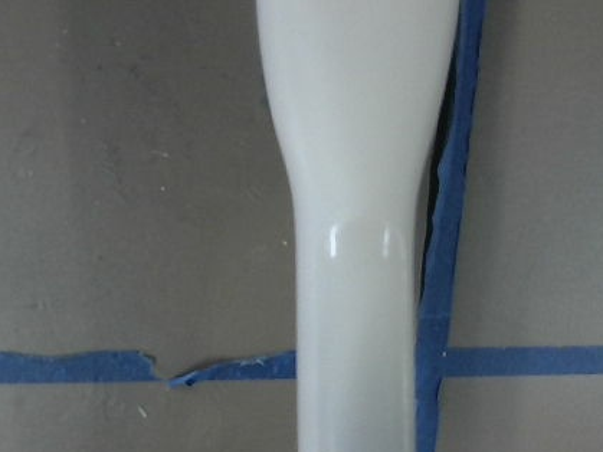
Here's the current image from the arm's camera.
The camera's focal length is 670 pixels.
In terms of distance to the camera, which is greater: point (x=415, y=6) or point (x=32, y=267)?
point (x=32, y=267)

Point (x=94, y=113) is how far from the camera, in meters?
0.174m

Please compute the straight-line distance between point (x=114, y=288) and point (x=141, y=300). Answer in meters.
0.008m

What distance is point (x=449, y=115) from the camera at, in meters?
0.184m

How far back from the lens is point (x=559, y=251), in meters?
0.199m

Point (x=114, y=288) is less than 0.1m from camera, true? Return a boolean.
false

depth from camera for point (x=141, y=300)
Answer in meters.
0.188m

